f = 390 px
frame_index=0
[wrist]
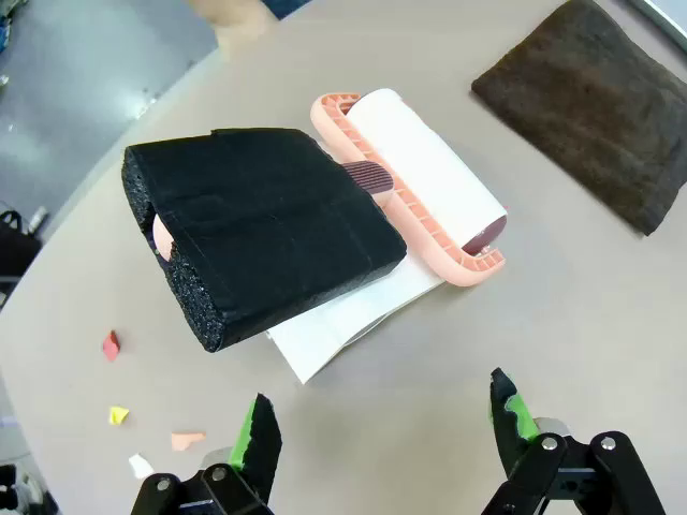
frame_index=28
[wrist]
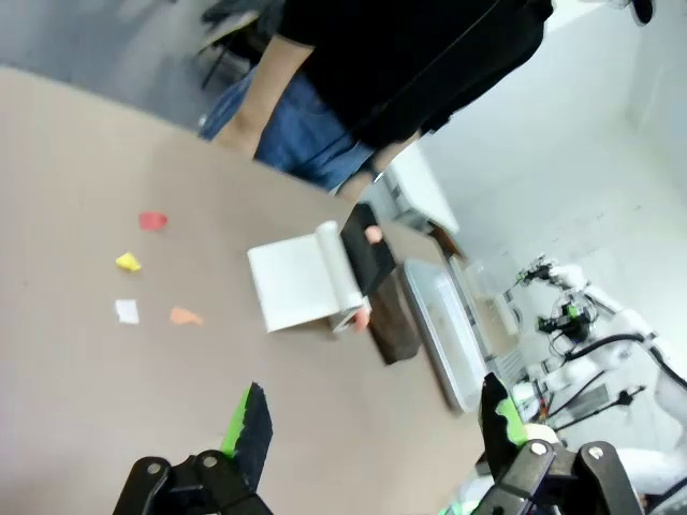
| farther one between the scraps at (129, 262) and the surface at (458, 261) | The surface at (458, 261). |
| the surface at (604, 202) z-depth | 3.27 m. |
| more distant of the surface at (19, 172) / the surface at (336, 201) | The surface at (336, 201). |
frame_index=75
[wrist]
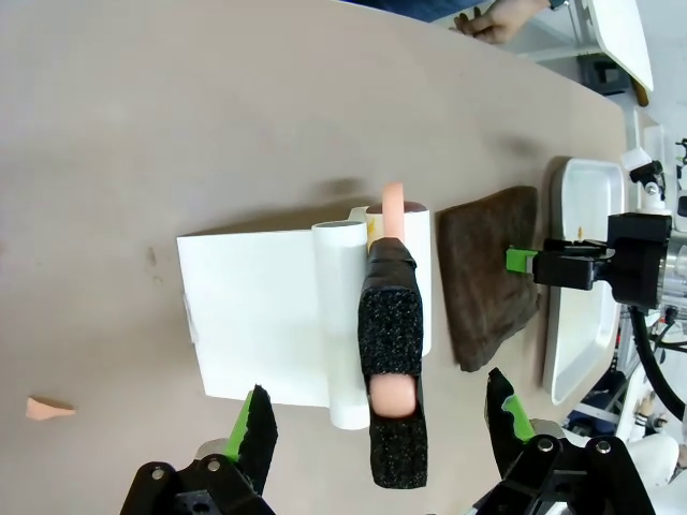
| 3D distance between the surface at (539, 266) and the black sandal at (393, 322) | 0.28 m. |
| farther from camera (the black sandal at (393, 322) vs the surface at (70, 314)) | The surface at (70, 314). |
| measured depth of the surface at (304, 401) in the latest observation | 0.21 m. |
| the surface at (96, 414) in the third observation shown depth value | 0.19 m. |
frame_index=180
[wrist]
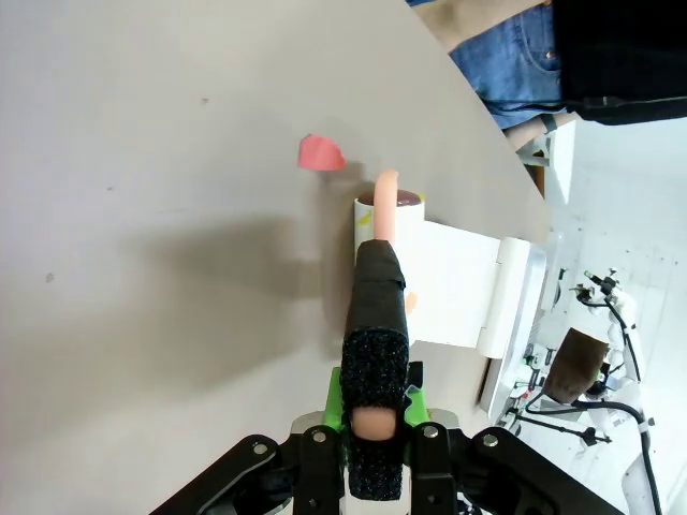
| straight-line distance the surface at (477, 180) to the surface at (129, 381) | 0.41 m. |
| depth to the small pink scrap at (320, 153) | 0.22 m. |
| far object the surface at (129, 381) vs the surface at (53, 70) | The surface at (129, 381). |
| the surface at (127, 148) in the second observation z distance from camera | 0.36 m. |
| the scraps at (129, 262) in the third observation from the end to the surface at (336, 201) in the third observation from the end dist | 0.47 m. |
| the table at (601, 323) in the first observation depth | 0.21 m. |
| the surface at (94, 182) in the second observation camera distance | 0.31 m. |
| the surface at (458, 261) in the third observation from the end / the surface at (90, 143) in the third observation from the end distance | 2.16 m. |
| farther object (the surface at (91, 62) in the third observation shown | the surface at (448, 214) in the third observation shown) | The surface at (448, 214) in the third observation shown. |
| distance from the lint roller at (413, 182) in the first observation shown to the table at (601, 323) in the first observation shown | 0.16 m. |
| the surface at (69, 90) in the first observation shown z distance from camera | 1.19 m. |
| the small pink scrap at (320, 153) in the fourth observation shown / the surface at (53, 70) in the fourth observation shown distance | 0.15 m. |
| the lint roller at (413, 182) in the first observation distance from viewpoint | 0.19 m. |
